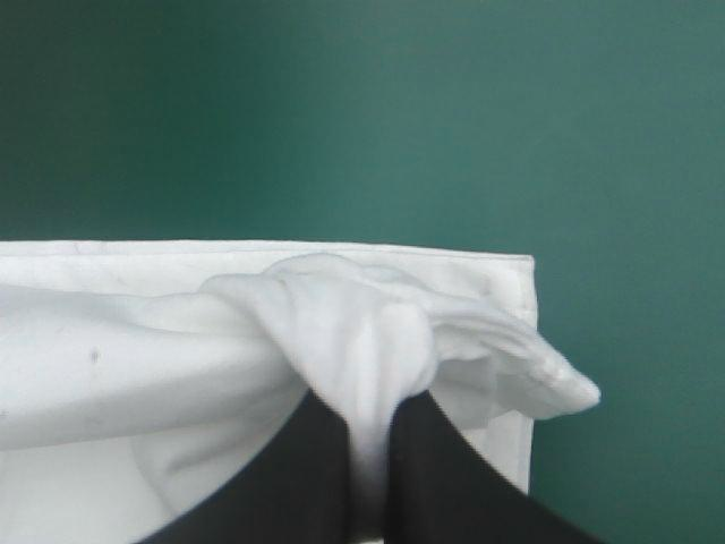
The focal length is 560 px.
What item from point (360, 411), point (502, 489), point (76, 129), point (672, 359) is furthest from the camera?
point (76, 129)

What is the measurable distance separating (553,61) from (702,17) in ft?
0.157

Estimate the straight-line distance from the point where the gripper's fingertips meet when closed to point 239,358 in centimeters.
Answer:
3.9

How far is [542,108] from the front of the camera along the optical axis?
7.31 inches

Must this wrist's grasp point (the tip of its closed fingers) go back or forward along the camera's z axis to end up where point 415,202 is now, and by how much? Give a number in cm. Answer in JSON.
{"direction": "forward", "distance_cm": 6.7}

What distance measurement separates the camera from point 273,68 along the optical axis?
0.202 metres

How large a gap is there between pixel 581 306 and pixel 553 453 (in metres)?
0.047

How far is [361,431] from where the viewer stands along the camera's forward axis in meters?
0.092

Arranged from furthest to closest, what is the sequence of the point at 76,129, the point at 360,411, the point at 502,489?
the point at 76,129 → the point at 360,411 → the point at 502,489

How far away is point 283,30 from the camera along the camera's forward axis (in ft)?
0.664

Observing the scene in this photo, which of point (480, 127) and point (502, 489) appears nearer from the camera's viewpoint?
point (502, 489)

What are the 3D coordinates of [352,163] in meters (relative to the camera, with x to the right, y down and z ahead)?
(-0.003, -0.029, 0.194)

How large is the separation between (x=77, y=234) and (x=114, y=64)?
6.5 centimetres

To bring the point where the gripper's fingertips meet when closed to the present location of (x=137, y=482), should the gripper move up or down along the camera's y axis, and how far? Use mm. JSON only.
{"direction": "down", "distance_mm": 40}

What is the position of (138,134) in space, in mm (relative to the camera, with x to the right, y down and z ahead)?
(-82, -41, 207)

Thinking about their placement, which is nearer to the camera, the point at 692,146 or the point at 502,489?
the point at 502,489

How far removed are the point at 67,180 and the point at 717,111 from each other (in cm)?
22.4

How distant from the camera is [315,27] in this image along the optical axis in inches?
7.90

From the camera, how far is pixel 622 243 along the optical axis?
0.178m

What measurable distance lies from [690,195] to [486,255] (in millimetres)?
65

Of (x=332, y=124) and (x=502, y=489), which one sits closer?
(x=502, y=489)

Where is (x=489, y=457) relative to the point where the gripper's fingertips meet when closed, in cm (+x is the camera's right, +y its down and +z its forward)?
(3.8, 3.3, 5.1)

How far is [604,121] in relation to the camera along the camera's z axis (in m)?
0.182

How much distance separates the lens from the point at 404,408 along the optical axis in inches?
3.67

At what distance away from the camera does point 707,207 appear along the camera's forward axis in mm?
175

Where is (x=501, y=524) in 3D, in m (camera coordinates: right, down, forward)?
(0.016, 0.031, 0.063)

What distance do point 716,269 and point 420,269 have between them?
9.0cm
